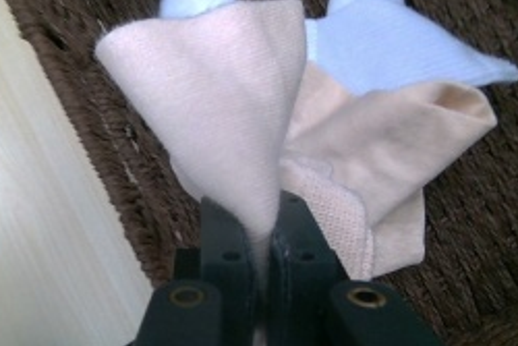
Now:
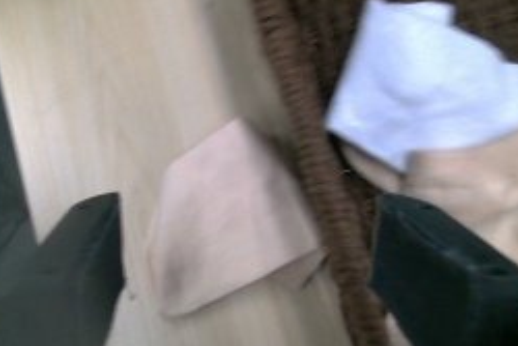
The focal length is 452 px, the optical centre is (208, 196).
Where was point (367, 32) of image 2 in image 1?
[165, 14]
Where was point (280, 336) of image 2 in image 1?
[151, 287]
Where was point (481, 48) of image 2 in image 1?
[258, 12]
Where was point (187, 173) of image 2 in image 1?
[47, 165]
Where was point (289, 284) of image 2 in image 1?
hidden
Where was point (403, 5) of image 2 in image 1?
out of view
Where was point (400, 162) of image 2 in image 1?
hidden
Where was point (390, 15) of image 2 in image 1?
out of view
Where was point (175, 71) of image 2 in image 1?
[19, 78]
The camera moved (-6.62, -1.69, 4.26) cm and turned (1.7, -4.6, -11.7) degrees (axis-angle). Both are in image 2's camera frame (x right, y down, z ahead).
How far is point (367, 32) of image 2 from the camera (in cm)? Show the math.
Match in image 1: (165, 14)
Lens distortion: small
Corrected for the turn = (165, 14) rotated by (-1.7, 4.6, 11.7) degrees = (237, 28)
Parallax in x = 237 - 367 = -130 px
Pixels from centre = 237 - 208 = 29 px
Depth = (focal length × move right - pixels from centre × move ahead) / parallax = (452 × (-6.62) - 29 × 4.26) / (-130) = (-2992.24 - 123.54) / (-130) = -3115.78 / (-130) = 24.0 cm
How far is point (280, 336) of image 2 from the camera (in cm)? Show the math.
Match in image 1: (151, 287)
Lens distortion: small
Corrected for the turn = (151, 287) rotated by (-1.7, 4.6, 11.7) degrees = (169, 290)
Parallax in x = 169 - 280 = -111 px
Pixels from centre = 169 - 208 = -39 px
Depth = (focal length × move right - pixels from centre × move ahead) / parallax = (452 × (-6.62) - (-39) × 4.26) / (-111) = (-2992.24 - (-166.14)) / (-111) = -2826.1 / (-111) = 25.5 cm
